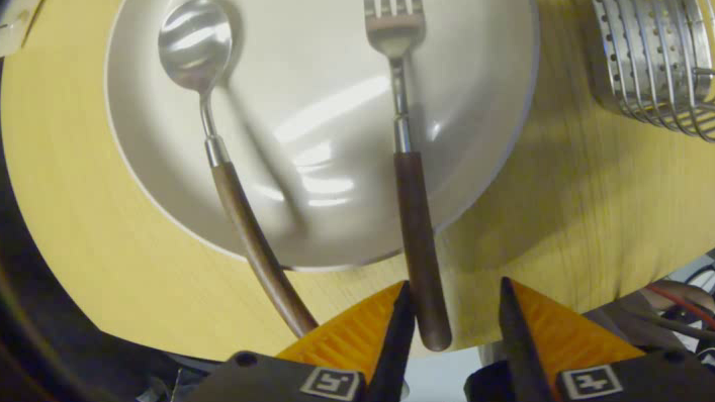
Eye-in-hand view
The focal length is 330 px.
farther from lens, the surface at 307,368 or the surface at 211,24	the surface at 211,24
more remote of the surface at 633,254 and the surface at 609,105	the surface at 633,254
spatial distance the surface at 441,244 to the surface at 605,173	101 millimeters
sensor-to-surface at 605,173 distance	139 millimeters
the surface at 441,244 z distance from camera	174 millimeters
the surface at 273,143 distance to camera	158 millimeters
